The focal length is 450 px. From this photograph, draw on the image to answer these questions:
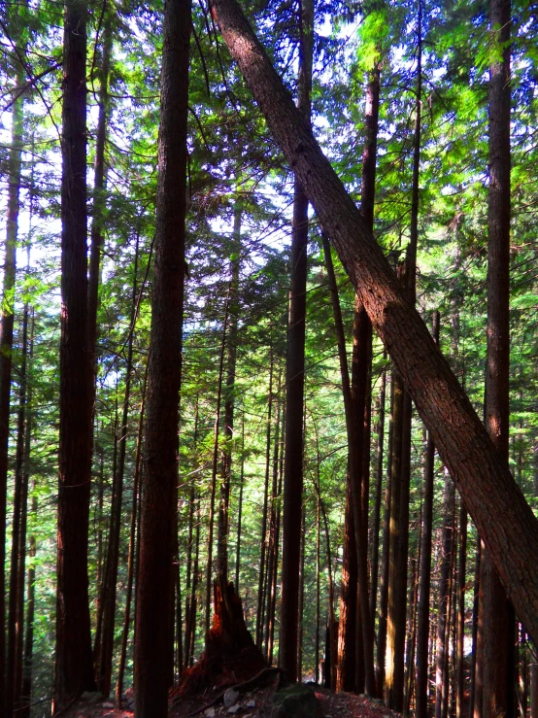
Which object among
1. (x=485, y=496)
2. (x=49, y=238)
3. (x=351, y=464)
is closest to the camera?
(x=485, y=496)

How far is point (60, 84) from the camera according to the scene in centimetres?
694

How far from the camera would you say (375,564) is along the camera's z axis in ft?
44.4

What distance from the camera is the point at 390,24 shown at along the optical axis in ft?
20.6

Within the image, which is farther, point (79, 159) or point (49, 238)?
point (49, 238)

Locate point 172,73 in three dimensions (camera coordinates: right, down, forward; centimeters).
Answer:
(-103, -303, 474)

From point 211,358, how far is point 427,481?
7038 mm

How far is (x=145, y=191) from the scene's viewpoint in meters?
7.71

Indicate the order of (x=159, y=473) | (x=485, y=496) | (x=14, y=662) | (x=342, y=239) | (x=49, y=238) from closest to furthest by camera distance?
(x=485, y=496) < (x=342, y=239) < (x=159, y=473) < (x=49, y=238) < (x=14, y=662)

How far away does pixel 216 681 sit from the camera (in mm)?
5750

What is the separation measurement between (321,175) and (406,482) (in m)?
6.14

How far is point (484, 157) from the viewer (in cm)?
852

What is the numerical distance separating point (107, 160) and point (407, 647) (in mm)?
25298

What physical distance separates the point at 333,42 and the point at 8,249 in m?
9.84

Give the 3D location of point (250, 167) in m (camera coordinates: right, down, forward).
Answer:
(-0.33, -3.33, 7.77)

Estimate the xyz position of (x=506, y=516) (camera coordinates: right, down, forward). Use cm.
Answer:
(124, 82, 233)

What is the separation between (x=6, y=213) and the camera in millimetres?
12359

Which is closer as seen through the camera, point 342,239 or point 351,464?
point 342,239

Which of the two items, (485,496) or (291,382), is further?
(291,382)

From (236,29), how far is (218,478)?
26.6ft

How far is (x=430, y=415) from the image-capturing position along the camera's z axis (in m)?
2.73

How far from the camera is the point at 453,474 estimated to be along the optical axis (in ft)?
8.52

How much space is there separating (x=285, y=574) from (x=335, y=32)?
9.84m
